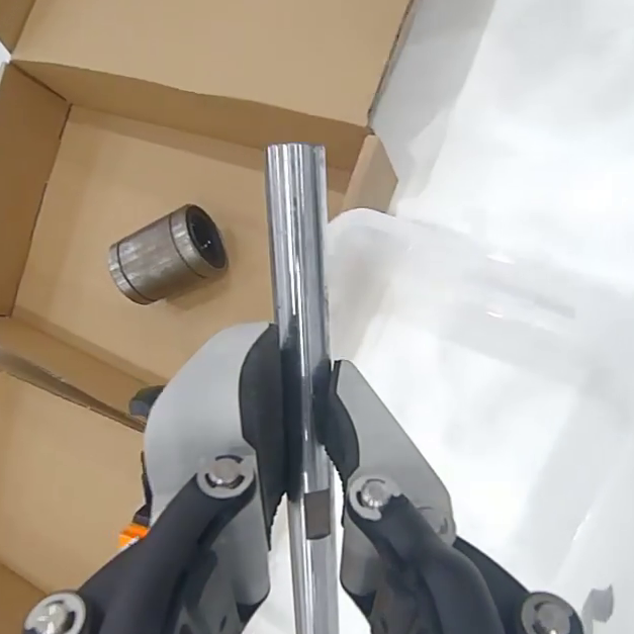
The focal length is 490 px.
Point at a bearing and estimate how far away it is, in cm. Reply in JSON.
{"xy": [165, 252], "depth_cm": 32.8}
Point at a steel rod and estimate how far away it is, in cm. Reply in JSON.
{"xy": [296, 239], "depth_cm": 11.9}
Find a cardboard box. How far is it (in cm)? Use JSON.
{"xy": [11, 208], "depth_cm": 41.0}
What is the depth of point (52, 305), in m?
0.429
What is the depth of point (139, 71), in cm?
31.6
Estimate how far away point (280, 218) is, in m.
0.119
